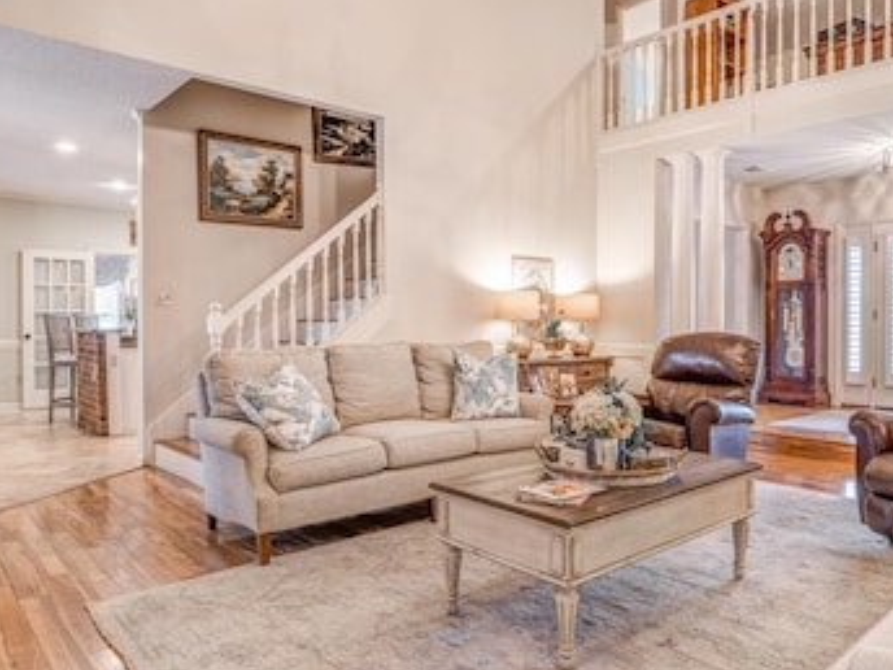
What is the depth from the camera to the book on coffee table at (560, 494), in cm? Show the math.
Edges: (518, 494), (602, 491)
Physical span across the view ≈ 29.6 cm
Span in pixels = √((602 − 518)² + (494 − 491)²) = 84 px
Focal length ≈ 720 px
Distance from the camera = focal length × physical span ÷ span in pixels = 720 × 29.6 ÷ 84 = 253.7 cm
